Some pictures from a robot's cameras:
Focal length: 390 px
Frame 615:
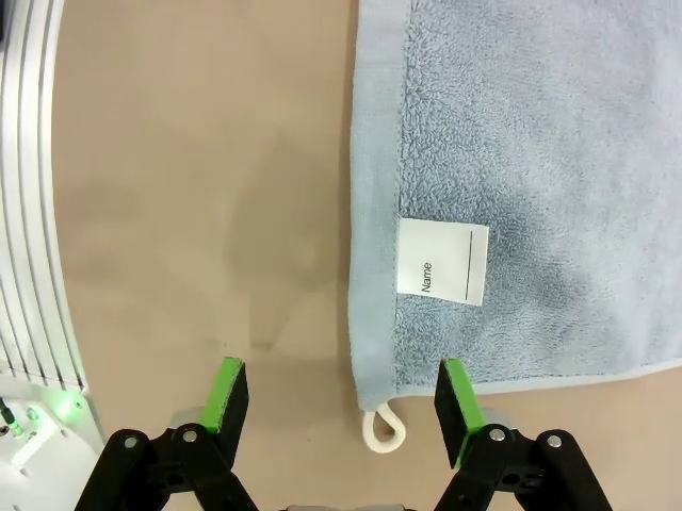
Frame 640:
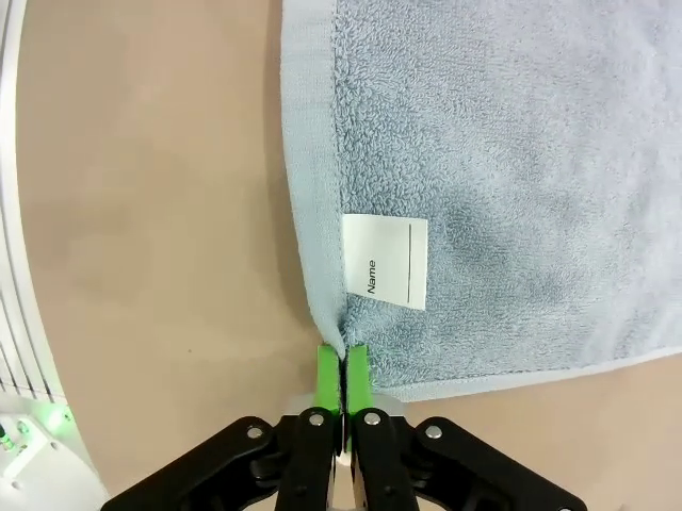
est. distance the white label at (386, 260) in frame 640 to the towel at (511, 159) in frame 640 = 6.4 cm
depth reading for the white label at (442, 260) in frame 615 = 14.5 cm
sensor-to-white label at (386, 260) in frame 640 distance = 14.2 cm
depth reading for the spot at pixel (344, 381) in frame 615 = 16.5 cm
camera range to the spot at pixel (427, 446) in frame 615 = 17.9 cm
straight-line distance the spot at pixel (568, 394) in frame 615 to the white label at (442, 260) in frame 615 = 11.2 cm
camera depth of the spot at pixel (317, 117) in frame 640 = 12.9 cm
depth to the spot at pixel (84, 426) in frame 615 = 33.3 cm
